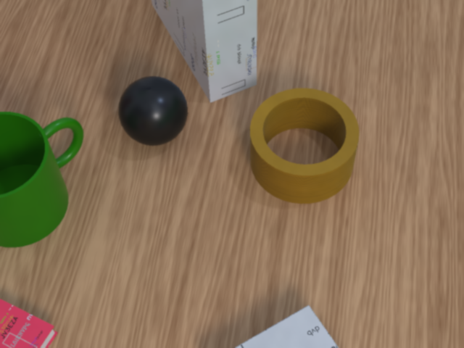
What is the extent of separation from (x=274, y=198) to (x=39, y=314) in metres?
0.234

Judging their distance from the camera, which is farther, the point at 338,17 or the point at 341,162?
the point at 338,17

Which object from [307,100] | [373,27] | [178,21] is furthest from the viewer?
[373,27]

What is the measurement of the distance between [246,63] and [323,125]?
98 mm

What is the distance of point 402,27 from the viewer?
82.5cm

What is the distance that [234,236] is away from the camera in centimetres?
68.8

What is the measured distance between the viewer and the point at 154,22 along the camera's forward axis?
2.751 feet

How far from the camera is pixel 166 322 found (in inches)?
25.37

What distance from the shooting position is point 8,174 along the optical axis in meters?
0.727

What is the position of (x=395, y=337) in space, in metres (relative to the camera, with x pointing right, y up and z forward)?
(0.136, -0.136, 0.632)

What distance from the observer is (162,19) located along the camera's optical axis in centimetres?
83.6

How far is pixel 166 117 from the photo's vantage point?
699 mm

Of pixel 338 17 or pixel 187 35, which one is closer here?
pixel 187 35

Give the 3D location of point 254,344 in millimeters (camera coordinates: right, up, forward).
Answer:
(18, -135, 604)

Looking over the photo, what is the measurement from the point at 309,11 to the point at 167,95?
0.229m

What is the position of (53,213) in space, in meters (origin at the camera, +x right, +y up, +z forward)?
(-0.161, -0.035, 0.681)

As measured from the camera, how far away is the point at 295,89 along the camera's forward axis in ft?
2.360

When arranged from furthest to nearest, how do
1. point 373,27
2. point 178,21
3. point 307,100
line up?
point 373,27, point 178,21, point 307,100

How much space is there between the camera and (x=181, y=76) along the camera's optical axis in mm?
795

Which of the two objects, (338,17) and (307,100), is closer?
(307,100)

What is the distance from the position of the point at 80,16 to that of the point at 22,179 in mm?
221

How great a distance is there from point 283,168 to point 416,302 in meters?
0.162

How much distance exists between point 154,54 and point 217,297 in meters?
0.292
